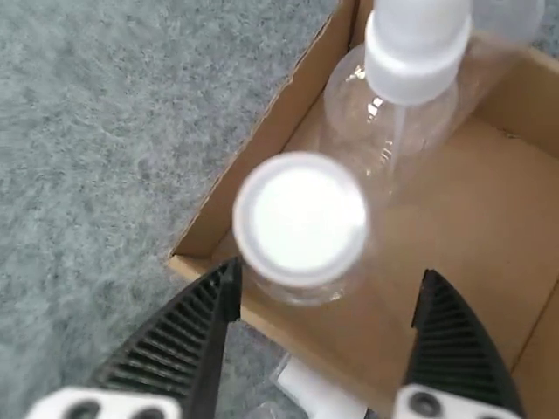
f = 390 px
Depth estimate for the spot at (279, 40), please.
0.237 m

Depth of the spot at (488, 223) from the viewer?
0.201 m

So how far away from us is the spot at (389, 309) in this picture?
0.192 m

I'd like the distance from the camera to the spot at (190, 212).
0.210 m

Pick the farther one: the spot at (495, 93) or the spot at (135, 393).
The spot at (495, 93)

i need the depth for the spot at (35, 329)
0.197 m

